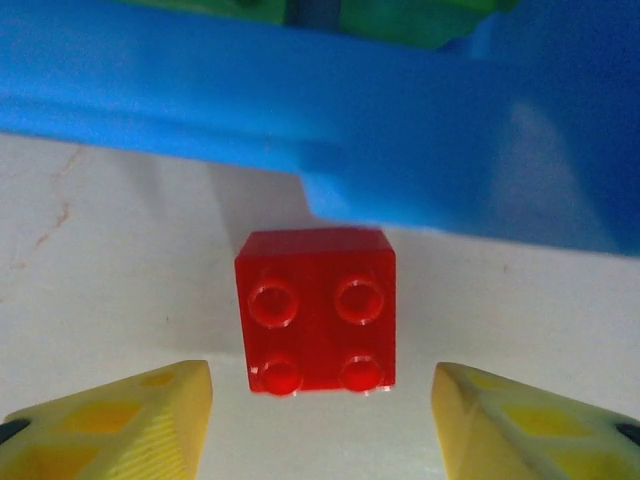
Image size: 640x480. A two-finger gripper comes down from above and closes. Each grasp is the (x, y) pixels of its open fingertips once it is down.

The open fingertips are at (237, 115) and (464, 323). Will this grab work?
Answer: No

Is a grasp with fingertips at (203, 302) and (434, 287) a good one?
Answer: Yes

